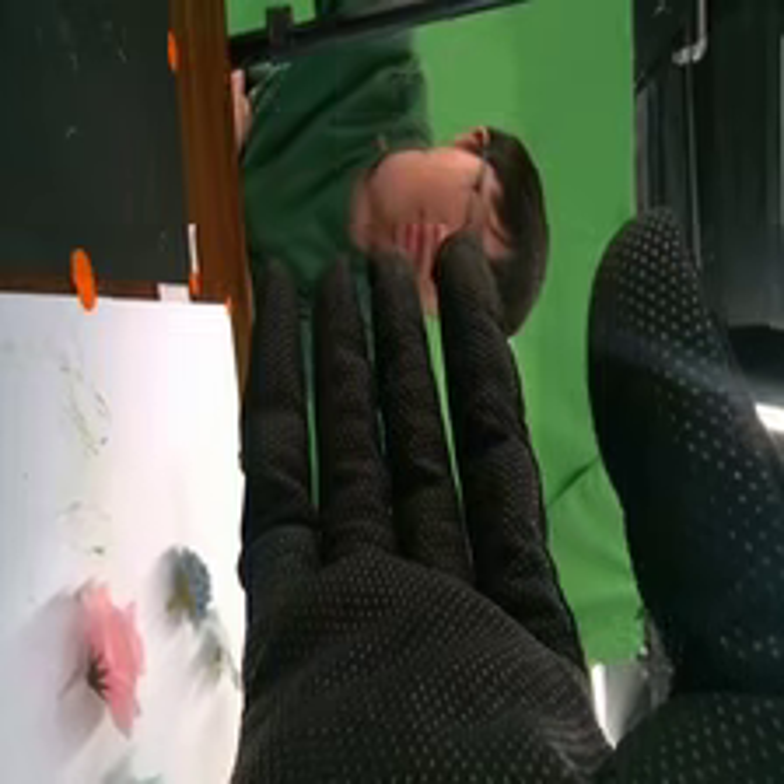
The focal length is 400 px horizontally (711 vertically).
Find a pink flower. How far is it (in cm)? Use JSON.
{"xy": [117, 656], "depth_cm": 20.4}
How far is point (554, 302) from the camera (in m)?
1.378
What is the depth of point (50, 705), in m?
0.194
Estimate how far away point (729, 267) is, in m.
2.110
